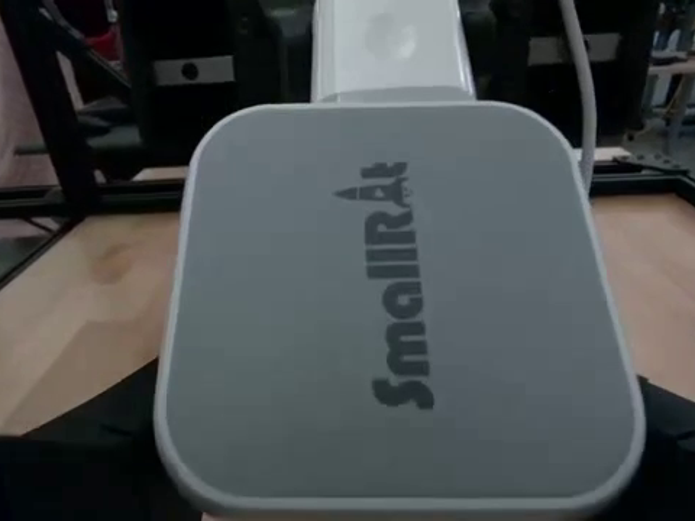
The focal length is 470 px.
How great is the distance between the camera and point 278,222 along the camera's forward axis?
67 millimetres

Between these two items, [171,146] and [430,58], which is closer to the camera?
[430,58]

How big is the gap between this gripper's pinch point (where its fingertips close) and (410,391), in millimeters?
53

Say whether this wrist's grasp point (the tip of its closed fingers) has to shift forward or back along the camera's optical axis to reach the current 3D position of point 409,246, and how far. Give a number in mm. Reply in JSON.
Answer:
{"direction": "back", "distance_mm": 44}

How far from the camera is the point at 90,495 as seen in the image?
5.1 centimetres

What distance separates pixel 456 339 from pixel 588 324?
0.02 m

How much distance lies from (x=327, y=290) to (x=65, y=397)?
32.6 centimetres

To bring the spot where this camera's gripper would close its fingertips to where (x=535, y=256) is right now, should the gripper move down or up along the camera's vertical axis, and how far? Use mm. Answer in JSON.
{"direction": "up", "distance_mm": 19}

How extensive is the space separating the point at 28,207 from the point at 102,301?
27.6 cm

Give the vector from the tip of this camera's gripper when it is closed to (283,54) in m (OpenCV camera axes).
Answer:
(-0.026, -0.089, 0.049)

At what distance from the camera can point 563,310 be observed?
63 millimetres

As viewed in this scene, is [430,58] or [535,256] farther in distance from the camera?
[430,58]

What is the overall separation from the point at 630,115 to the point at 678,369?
0.699 ft

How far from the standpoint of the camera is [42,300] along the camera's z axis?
1.375 ft

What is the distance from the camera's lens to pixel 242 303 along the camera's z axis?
0.06 meters

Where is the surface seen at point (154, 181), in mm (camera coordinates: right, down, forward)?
(-263, -107, 622)

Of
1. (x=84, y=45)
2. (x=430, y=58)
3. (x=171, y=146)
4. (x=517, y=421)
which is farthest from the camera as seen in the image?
(x=84, y=45)

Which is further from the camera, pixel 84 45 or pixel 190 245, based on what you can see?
pixel 84 45

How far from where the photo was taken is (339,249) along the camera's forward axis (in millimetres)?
65

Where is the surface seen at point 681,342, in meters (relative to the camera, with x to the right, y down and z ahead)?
(0.232, 0.057, 0.337)

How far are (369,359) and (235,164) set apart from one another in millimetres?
36

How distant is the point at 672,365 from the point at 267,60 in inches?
12.56

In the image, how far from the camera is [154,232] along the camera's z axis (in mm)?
538

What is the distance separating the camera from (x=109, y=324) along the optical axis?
381 millimetres

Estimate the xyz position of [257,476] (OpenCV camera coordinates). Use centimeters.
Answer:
(-1.0, 2.5, 5.3)

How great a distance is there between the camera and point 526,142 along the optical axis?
0.07m

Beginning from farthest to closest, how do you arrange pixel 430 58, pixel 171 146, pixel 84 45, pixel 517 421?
pixel 84 45 > pixel 171 146 > pixel 430 58 > pixel 517 421
